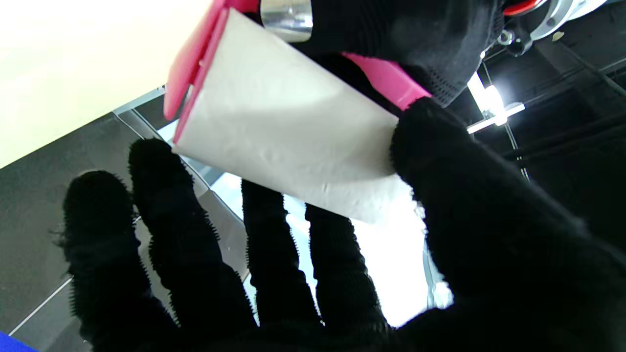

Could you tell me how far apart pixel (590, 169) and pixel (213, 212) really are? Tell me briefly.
Best guess: 3.52 m.
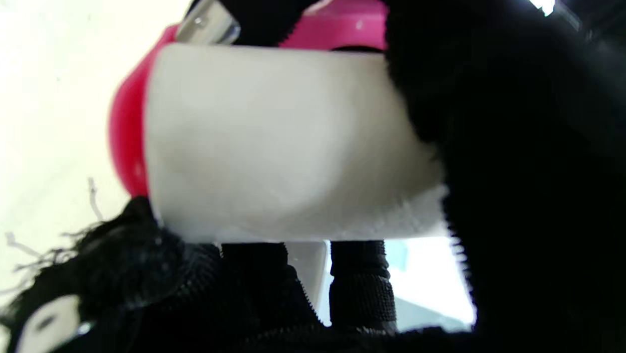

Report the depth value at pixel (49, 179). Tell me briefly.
Estimated at 0.22 m.
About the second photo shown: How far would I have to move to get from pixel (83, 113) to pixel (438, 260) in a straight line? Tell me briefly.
~0.65 m
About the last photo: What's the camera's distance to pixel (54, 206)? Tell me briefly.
Depth: 0.25 m.
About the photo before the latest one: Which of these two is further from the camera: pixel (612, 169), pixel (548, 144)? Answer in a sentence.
Pixel (548, 144) is the farther one.
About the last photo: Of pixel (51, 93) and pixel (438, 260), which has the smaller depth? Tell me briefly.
Closer: pixel (51, 93)
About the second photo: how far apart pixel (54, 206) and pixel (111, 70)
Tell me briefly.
Somewhere around 0.14 m.
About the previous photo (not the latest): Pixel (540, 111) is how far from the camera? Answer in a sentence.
Its depth is about 3.12 m.
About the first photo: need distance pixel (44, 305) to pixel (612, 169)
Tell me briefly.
Around 3.76 m.
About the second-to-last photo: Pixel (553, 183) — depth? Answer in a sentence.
I'd say 2.66 m.
